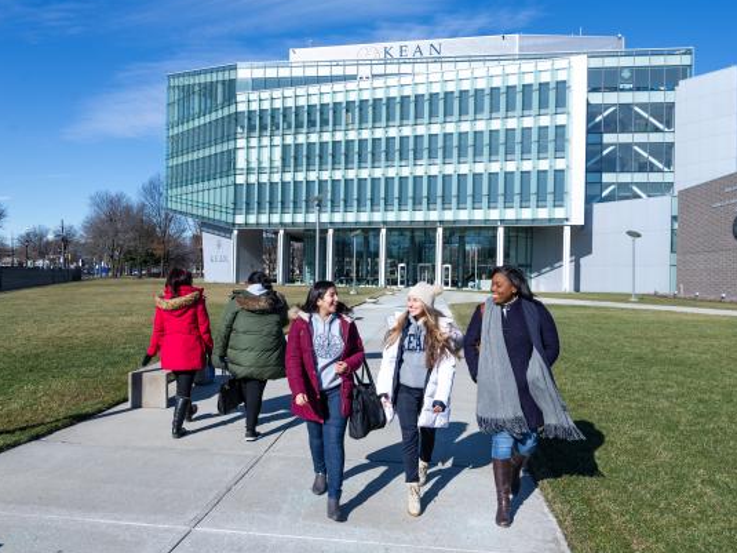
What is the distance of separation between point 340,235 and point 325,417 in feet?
183

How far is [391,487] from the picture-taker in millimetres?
5132

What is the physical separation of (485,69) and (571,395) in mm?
46843

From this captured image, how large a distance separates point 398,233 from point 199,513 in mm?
54479

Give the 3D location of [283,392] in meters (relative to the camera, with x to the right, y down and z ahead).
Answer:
(-1.28, 1.73, 9.22)

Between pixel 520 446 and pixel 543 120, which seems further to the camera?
pixel 543 120

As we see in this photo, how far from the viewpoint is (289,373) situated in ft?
15.0

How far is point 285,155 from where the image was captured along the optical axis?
187ft

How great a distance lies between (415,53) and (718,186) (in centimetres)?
3764

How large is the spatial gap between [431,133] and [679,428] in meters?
47.7

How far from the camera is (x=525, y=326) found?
4609mm

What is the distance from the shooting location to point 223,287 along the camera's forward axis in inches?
1895

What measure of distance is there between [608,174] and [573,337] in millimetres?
44264

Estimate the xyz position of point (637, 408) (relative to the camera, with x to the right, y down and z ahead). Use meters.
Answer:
(3.52, 1.73, 8.24)

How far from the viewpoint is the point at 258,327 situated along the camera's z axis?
6.39m

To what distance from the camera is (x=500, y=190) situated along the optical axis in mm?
50903

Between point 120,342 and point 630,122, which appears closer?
point 120,342

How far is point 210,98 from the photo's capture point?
60.9 metres

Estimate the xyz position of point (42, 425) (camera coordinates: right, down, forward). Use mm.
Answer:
(-3559, 1622, 6611)

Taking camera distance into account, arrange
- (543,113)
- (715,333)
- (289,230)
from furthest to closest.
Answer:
(289,230) → (543,113) → (715,333)

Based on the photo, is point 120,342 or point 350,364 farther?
point 120,342

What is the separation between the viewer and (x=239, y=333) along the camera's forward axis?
21.1ft

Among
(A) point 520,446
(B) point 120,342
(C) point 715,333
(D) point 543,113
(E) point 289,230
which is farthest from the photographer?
(E) point 289,230
